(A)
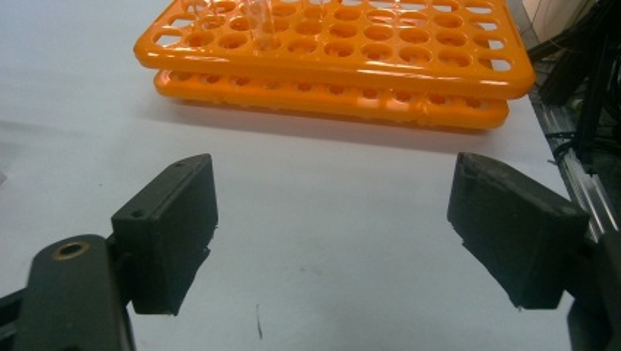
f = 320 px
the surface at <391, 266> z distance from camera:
6.2in
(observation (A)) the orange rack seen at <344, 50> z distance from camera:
7.7in
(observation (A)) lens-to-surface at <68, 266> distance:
2.4in
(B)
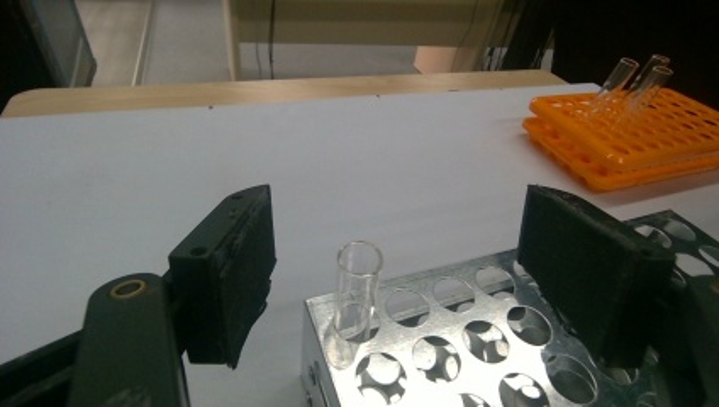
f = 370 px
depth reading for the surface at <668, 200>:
14.8in
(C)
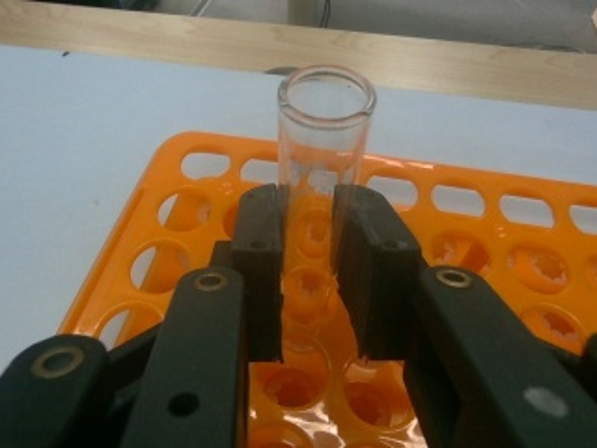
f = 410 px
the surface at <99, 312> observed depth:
4.4in
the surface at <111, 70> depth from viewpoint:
10.3in
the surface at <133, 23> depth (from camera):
13.2in
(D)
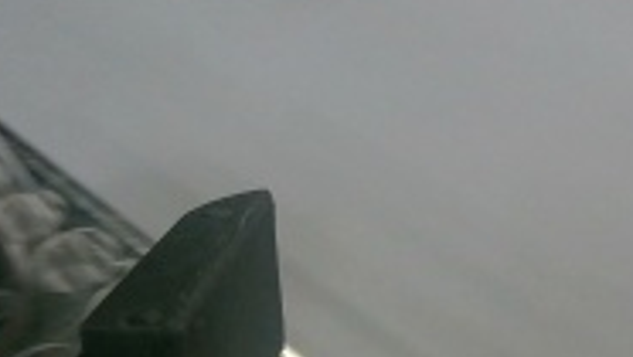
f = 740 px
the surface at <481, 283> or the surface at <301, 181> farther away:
the surface at <301, 181>
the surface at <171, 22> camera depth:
15.2in
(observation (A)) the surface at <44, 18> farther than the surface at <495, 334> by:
7.5in
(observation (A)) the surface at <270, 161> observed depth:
8.0in
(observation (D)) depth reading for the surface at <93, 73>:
14.4in
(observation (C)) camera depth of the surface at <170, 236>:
5.0in
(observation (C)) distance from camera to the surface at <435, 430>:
2.7in
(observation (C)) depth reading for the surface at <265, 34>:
13.0in
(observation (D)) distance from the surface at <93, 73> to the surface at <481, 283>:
8.3in
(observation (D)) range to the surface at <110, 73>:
14.3in
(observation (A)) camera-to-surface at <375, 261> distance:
6.3in
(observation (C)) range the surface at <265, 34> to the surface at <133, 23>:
4.5in
